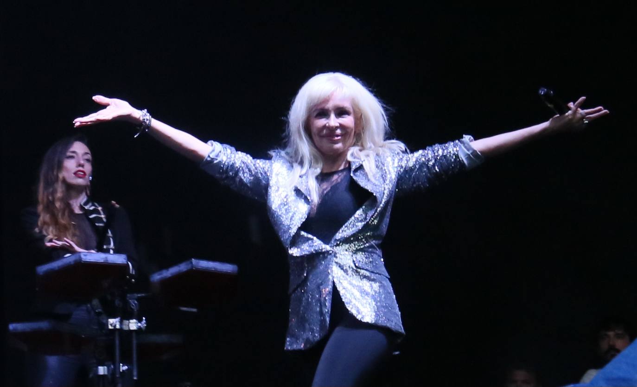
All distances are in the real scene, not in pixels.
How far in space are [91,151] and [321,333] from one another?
11.0ft

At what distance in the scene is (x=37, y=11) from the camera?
7.58 metres

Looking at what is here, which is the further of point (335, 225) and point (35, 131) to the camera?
point (35, 131)

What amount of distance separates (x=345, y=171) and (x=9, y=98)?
284 cm

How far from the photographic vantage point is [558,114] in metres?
5.26

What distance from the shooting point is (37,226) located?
635 cm

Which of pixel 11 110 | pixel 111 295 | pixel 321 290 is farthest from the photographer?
pixel 11 110

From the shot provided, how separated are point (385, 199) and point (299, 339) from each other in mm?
484

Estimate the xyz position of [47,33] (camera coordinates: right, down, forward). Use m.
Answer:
(-1.15, -0.68, 7.61)

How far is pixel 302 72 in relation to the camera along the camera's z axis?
317 inches

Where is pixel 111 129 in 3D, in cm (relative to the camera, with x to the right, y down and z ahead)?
(-93, -29, 800)

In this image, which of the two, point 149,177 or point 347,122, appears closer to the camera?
point 347,122

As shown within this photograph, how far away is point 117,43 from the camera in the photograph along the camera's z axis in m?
7.80

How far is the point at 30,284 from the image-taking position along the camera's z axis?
7582 mm

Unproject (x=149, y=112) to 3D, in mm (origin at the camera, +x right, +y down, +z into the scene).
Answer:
(-744, -358, 7867)

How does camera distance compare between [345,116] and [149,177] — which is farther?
[149,177]

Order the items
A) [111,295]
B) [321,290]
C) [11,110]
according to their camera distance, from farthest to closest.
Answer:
1. [11,110]
2. [111,295]
3. [321,290]

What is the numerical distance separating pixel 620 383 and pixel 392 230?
438 cm

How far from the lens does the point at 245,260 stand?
317 inches

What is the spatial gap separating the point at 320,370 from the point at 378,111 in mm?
1038

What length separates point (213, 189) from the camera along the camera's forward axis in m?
8.12

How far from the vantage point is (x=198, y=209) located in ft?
26.4

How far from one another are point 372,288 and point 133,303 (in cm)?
132
